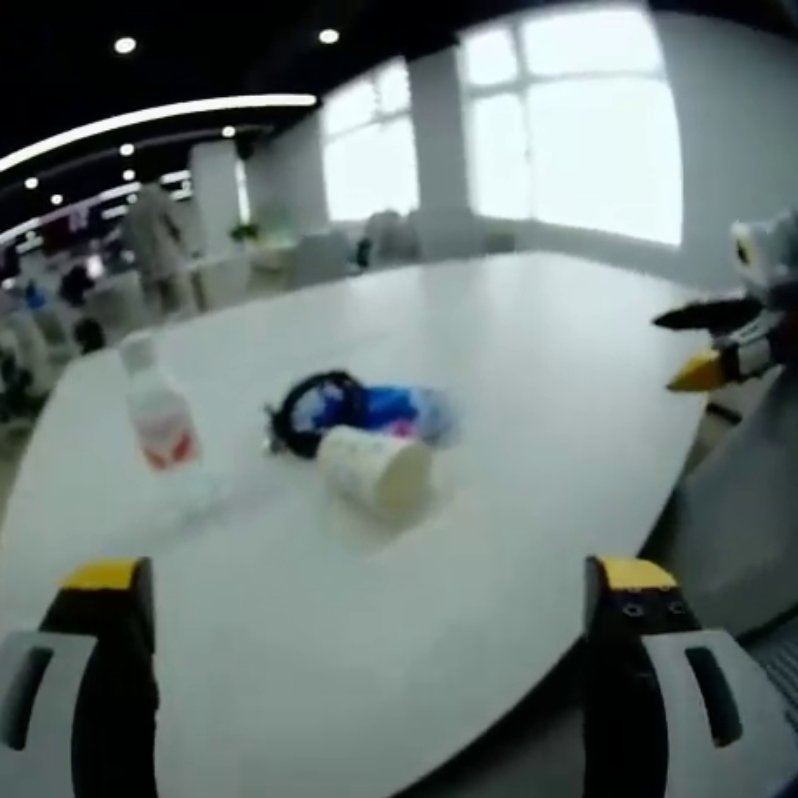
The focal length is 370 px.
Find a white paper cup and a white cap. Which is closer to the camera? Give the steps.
White paper cup: at (381, 470), depth ≈ 27.9 cm
White cap: at (138, 348), depth ≈ 25.3 cm
Compare the depths: 25.3 < 27.9
Answer: white cap
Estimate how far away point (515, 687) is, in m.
0.165
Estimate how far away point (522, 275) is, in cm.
120.8
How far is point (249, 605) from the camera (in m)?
0.238
